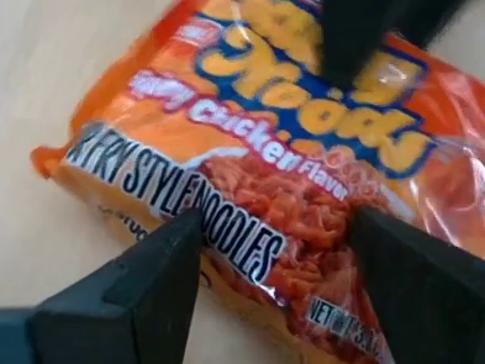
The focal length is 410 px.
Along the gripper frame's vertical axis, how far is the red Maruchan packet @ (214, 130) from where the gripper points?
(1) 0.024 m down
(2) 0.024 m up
2
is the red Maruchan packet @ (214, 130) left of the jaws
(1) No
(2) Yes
2
